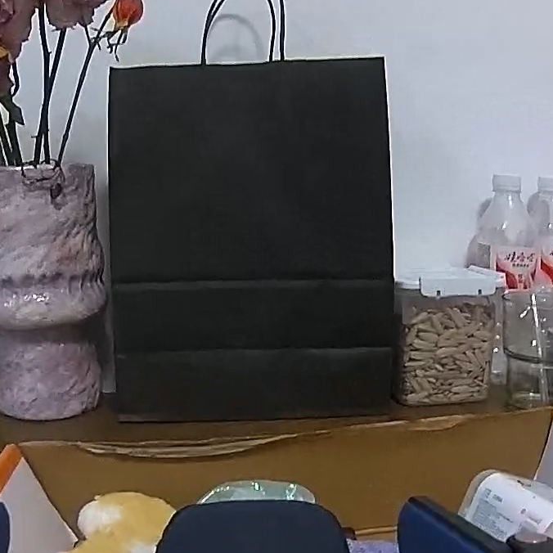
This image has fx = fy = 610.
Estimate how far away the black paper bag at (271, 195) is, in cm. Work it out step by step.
Actual size ≈ 24.8 cm
Edges: (109, 201), (389, 192)
Size in the image = √((389 - 109)² + (201 - 192)²) = 280 px
Depth = focal length × actual size / size in the image = 610 × 24.8 / 280 = 54.0 cm
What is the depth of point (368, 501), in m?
0.339
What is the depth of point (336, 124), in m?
0.500
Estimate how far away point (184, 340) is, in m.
0.549
